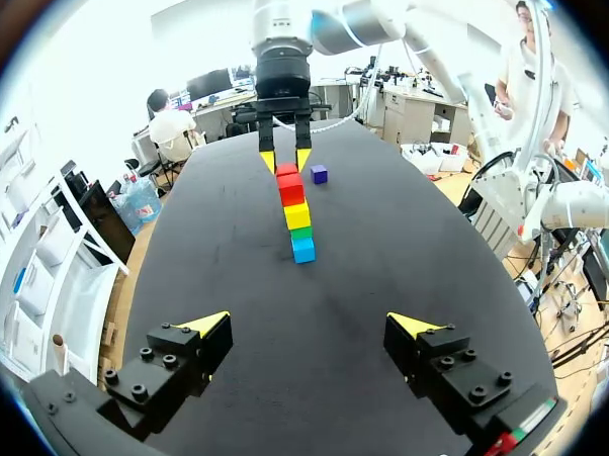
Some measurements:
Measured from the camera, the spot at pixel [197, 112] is 1.969 m away.
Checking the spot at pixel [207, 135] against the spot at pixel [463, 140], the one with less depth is the spot at pixel [463, 140].
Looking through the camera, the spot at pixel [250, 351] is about 0.230 m away.
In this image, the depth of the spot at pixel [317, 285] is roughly 0.292 m.
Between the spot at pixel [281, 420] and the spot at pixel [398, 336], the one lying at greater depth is the spot at pixel [281, 420].
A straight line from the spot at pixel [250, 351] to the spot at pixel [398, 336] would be 0.210 m long.
